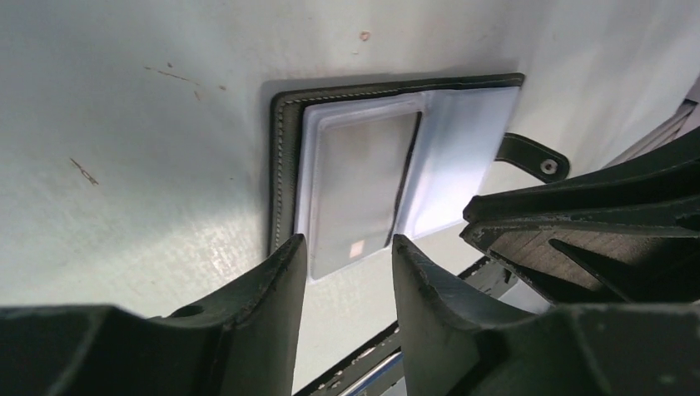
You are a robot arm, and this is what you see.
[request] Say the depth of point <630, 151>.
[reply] About 46.6 cm from the camera.
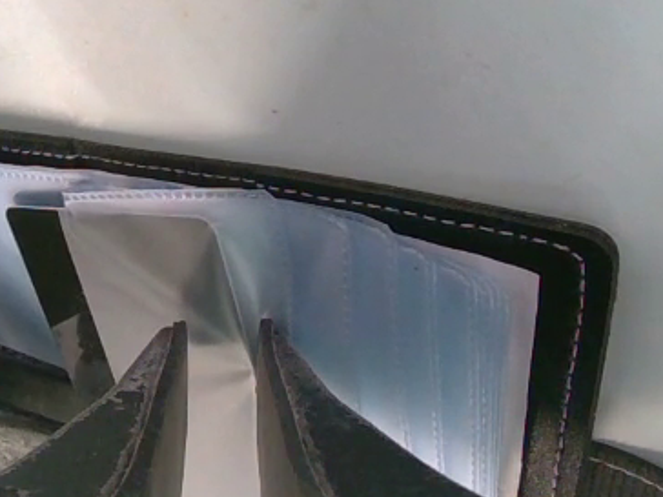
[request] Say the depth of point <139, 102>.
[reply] About 13.9 cm from the camera.
